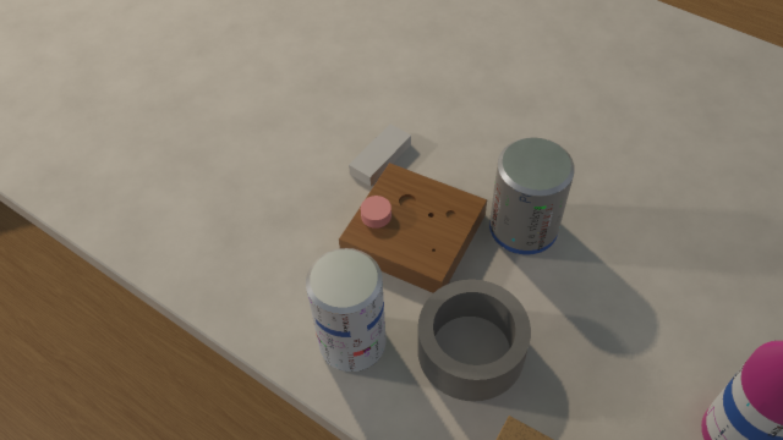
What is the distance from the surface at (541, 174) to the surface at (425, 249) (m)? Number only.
0.141
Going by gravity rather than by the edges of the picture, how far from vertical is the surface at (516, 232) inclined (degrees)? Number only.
0
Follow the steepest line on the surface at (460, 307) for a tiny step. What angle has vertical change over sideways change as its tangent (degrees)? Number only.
90
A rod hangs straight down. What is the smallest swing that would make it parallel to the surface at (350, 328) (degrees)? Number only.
0
